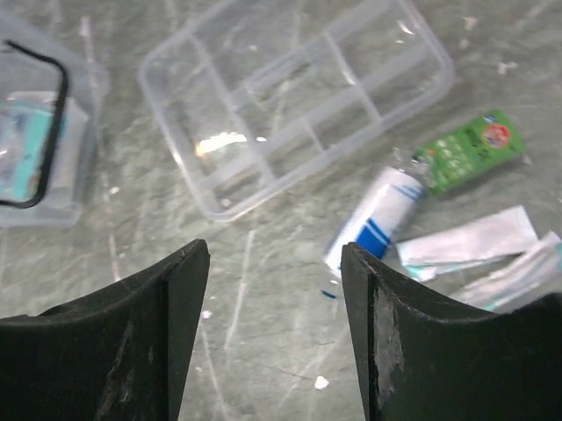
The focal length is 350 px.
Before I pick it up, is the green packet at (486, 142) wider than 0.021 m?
Yes.
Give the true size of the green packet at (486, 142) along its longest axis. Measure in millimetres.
Approx. 61 mm.
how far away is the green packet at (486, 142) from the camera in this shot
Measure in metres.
Approx. 0.22 m.
